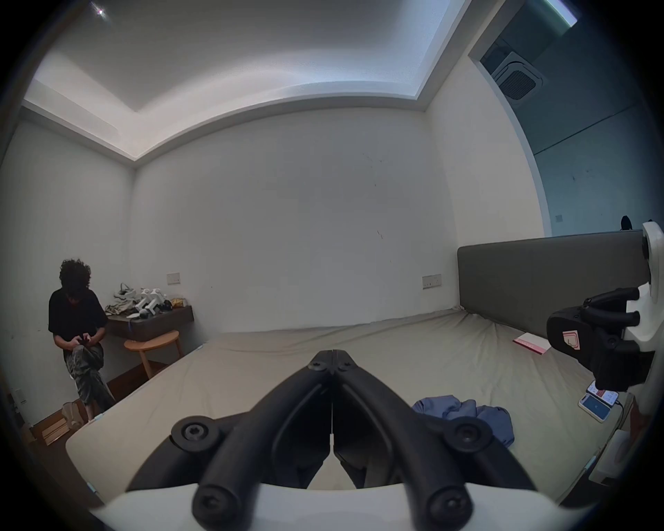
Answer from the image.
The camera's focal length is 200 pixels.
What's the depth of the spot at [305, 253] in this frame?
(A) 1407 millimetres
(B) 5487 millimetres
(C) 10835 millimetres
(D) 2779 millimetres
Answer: (A) 1407 millimetres
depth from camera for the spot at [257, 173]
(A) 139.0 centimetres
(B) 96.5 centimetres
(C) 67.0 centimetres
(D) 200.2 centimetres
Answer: (A) 139.0 centimetres
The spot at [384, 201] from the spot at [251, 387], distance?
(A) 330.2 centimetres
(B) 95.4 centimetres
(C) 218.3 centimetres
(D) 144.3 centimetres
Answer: (D) 144.3 centimetres
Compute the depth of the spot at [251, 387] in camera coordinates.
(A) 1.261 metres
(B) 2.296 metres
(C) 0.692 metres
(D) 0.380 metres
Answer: (C) 0.692 metres
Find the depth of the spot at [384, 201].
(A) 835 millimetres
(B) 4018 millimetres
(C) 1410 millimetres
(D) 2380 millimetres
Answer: (C) 1410 millimetres
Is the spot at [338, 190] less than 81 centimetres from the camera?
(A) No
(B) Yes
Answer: (A) No
